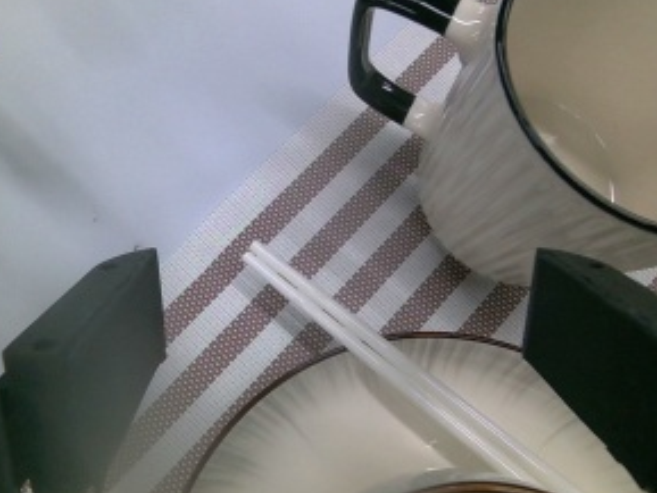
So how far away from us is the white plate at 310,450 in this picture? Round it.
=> 18 cm.
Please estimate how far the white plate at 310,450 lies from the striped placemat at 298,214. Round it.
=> 9 cm.
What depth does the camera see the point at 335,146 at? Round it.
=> 21 cm.
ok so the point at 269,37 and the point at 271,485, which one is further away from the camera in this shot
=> The point at 269,37.
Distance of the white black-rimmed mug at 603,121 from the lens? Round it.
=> 20 cm.
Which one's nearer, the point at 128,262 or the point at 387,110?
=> The point at 128,262.
